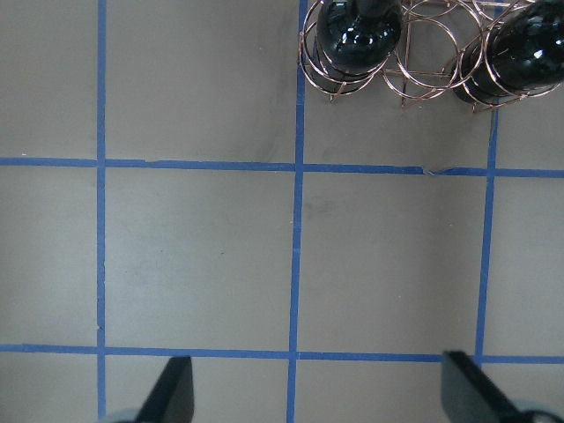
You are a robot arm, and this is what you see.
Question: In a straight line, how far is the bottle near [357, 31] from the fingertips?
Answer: 25.5cm.

